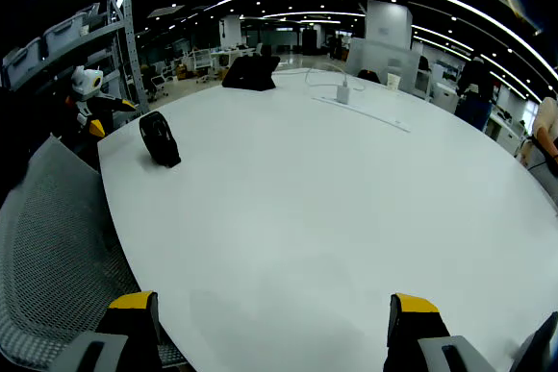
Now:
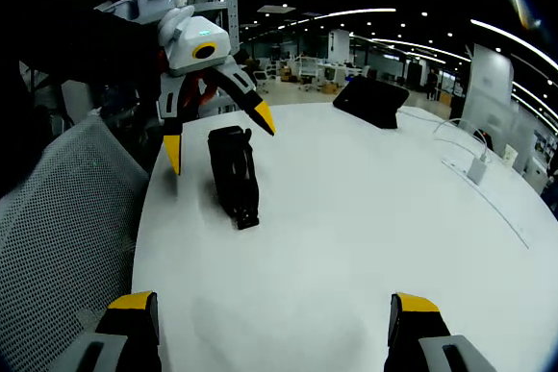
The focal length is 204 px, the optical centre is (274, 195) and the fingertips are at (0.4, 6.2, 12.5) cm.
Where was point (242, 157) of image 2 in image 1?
[163, 124]
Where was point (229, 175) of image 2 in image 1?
[157, 137]
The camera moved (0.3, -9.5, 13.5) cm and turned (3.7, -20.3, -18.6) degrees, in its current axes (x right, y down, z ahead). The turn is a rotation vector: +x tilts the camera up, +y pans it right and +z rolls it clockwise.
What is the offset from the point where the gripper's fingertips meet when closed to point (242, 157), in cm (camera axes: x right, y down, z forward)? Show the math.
In image 1: (163, 124)
Lens distortion: too large to triangulate
Depth by eye ≈ 20.9 cm
Right of the camera = (x − centre x) × depth ÷ focal length = (242 − 274) × 20.9 ÷ 204 = -3.3 cm
Down from the camera = (y − centre y) × depth ÷ focal length = (157 − 195) × 20.9 ÷ 204 = -3.9 cm
Offset = (right, down, depth) − fingertips = (-3.3, -3.9, 20.9) − (0.4, 6.2, 12.5) = (-3.7, -10.1, 8.4) cm
Between the fingers? no
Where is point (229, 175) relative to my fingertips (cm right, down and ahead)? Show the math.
In image 1: (157, 137)
Lens distortion: too large to triangulate
Depth by eye ≈ 20.9 cm
Right of the camera = (x − centre x) × depth ÷ focal length = (229 − 274) × 20.9 ÷ 204 = -4.6 cm
Down from the camera = (y − centre y) × depth ÷ focal length = (175 − 195) × 20.9 ÷ 204 = -2.0 cm
Offset = (right, down, depth) − fingertips = (-4.6, -2.0, 20.9) − (0.4, 6.2, 12.5) = (-5.0, -8.2, 8.4) cm
Between the fingers? no
